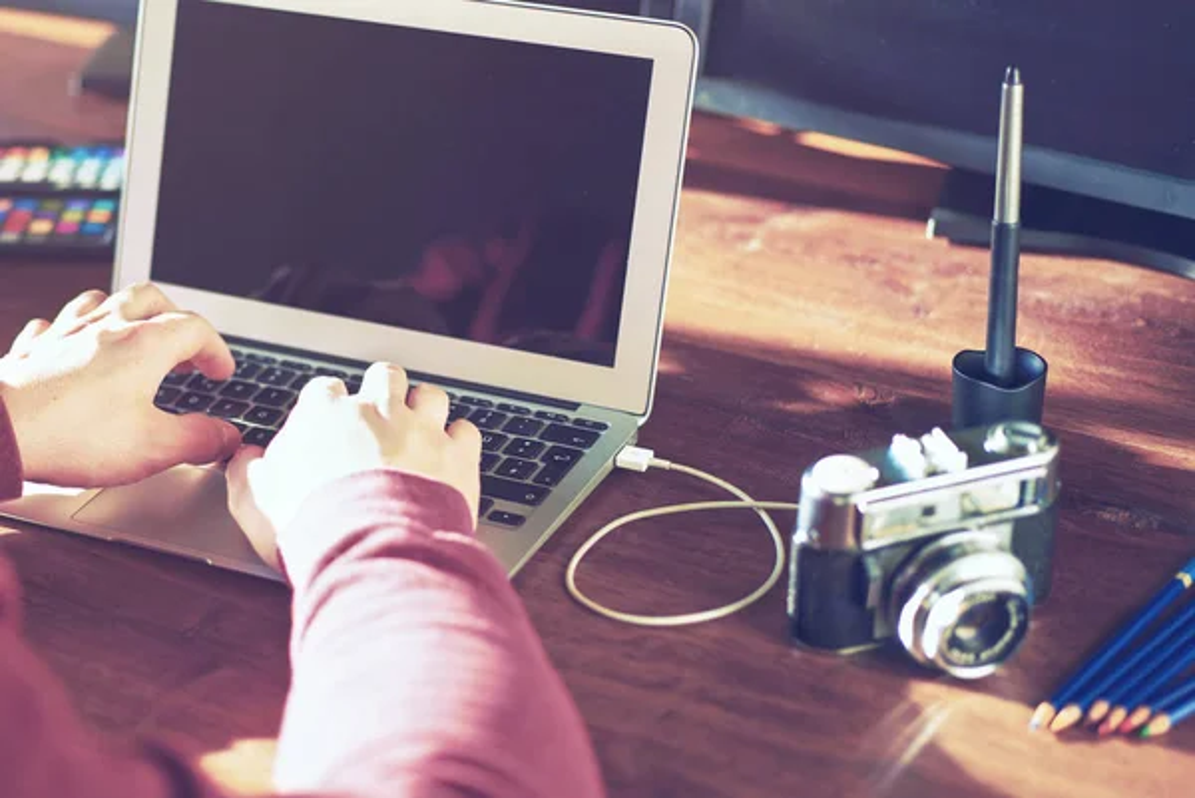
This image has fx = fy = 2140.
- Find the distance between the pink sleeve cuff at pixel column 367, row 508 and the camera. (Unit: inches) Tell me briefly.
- Close to 35.3 in.
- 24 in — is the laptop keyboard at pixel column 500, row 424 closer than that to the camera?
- no
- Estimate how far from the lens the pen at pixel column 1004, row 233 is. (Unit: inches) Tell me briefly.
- Close to 40.0 in.
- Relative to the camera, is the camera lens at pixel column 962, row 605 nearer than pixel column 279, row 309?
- yes
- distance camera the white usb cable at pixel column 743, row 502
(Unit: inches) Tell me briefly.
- Around 40.9 in.
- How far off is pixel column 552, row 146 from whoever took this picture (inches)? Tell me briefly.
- 43.5 in, roughly.
